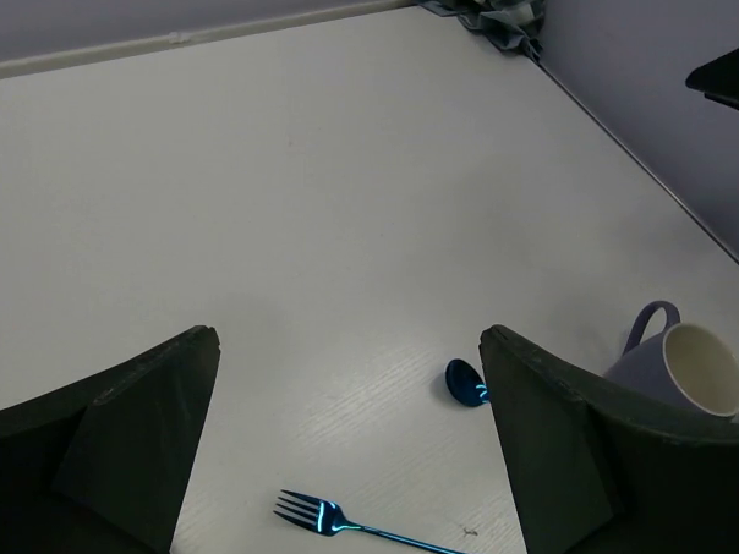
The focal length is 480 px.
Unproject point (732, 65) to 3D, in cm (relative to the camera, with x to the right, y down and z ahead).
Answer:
(27.4, -16.0, 35.9)

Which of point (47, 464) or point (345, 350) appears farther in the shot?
point (345, 350)

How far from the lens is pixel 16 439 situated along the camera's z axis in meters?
0.065

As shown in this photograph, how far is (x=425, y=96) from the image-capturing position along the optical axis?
0.666 metres

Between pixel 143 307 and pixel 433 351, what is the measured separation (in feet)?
0.883

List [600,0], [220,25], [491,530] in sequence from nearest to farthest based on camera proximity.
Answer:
[491,530] → [220,25] → [600,0]

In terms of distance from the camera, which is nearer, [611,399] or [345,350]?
[611,399]

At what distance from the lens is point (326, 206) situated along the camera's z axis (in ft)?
1.704

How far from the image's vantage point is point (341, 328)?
1.489 ft

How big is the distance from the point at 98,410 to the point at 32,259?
0.418 meters

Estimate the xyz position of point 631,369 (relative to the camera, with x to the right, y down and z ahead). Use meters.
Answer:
(0.241, 0.086, 0.437)

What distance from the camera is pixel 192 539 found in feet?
1.128

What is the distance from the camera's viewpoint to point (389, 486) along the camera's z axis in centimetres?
39.5

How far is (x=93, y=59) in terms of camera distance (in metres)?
0.572

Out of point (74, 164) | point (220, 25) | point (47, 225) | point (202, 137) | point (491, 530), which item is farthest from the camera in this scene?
point (220, 25)

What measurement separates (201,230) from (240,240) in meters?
0.039

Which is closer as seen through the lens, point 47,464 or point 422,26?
point 47,464

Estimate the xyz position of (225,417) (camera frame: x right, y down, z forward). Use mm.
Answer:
(-118, 115, 389)

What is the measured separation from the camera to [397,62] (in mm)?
692

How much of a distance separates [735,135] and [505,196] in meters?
0.326

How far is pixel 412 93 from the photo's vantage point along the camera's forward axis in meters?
0.662

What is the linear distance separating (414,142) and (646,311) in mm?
329

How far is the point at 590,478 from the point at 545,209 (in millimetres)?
571
